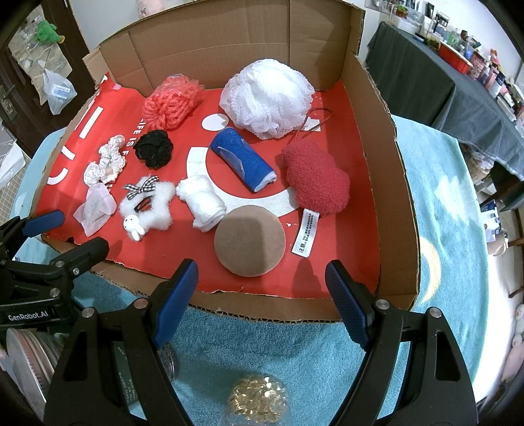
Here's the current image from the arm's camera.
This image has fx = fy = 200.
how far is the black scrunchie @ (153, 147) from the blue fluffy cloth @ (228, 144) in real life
7.5 centimeters

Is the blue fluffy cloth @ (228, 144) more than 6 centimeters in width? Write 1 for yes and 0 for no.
0

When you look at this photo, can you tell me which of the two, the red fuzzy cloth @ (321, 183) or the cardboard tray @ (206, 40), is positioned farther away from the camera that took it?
The cardboard tray

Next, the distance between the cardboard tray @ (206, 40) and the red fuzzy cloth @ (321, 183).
22.3 centimeters

